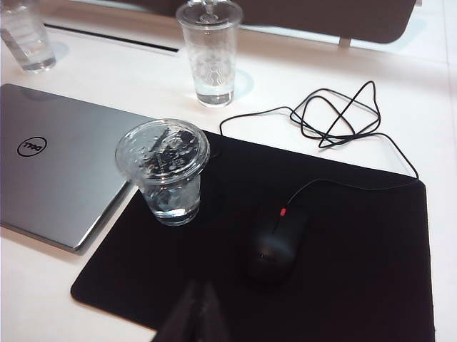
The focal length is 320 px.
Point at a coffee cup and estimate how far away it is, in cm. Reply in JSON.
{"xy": [166, 174], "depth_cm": 31.7}
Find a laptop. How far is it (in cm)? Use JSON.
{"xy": [58, 164], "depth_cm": 45.0}
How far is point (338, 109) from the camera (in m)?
0.549
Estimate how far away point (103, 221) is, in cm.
40.4
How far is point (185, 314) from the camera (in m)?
0.083
